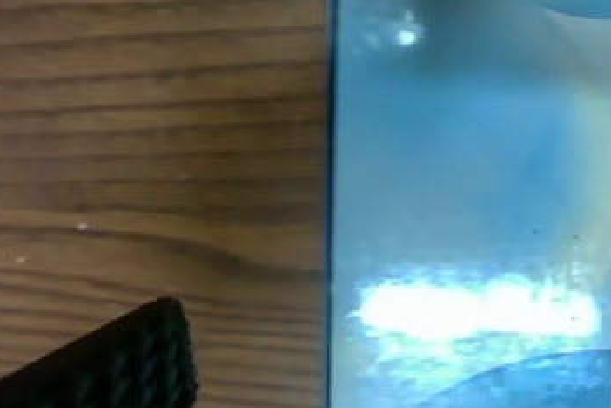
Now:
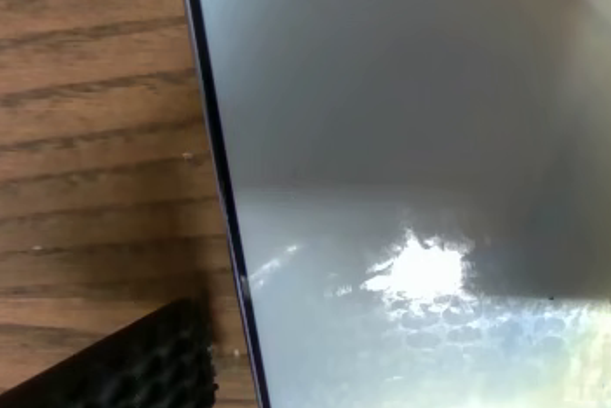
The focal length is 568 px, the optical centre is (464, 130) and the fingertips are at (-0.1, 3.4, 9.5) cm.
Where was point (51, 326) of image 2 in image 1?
[176, 238]
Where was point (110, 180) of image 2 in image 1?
[212, 134]
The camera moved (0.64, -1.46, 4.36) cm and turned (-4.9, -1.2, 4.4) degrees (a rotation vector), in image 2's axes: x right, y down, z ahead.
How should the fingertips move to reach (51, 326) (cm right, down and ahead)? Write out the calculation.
Same point in image 1: (176, 238)
Lens distortion: small
With the camera's turn undone = (176, 238) rotated by (4.9, 1.2, -4.4) degrees = (202, 208)
Shift in x = 202 − 51 = 151 px
Pixels from centre = 202 − 464 = -262 px
Depth = (focal length × move right − pixels from centre × move ahead) ÷ shift = (568 × 0.64 − (-262) × 4.36) ÷ 151 = (363.52 − (-1142.32)) ÷ 151 = 1505.84 ÷ 151 = 10.0 cm
Right of the camera = (x − centre x) × depth ÷ focal length = (51 − 464) × 10.0 ÷ 568 = -7.3 cm
Down from the camera = (y − centre y) × depth ÷ focal length = (326 − 130) × 10.0 ÷ 568 = 3.5 cm
From the fingertips = (right, down, depth) − fingertips = (-7.3, 3.5, 10.0) − (-0.1, 3.4, 9.5) = (-7.2, 0.1, 0.5) cm
Between the fingers? no
